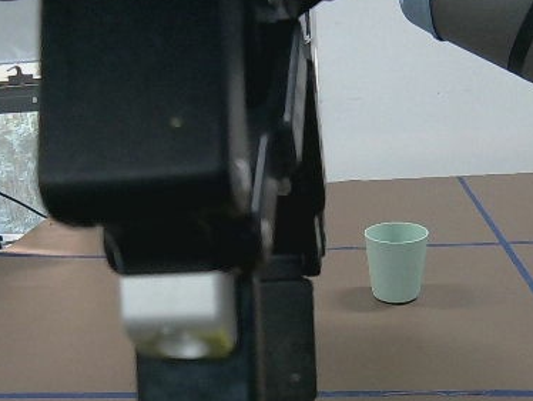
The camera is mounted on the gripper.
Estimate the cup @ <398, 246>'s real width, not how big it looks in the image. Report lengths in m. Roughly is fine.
0.07 metres or so.
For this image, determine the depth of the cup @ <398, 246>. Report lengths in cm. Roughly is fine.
The depth is 78 centimetres.
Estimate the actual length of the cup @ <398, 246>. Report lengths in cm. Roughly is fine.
Looks like 10 centimetres.
